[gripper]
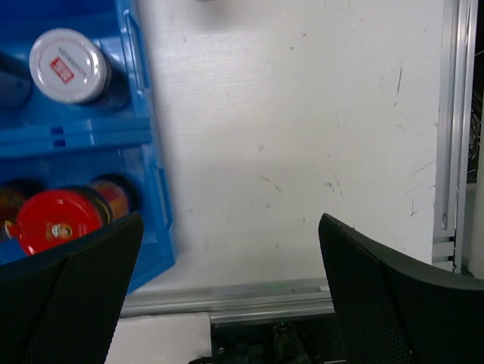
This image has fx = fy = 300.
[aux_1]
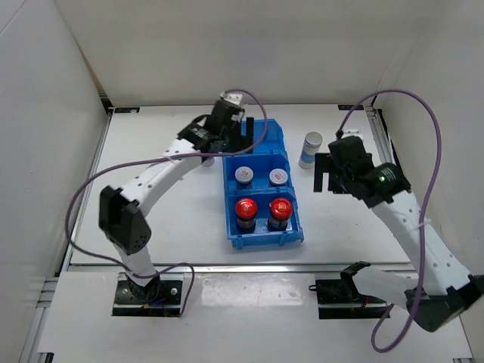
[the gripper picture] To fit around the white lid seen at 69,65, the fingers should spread 6.1 centimetres.
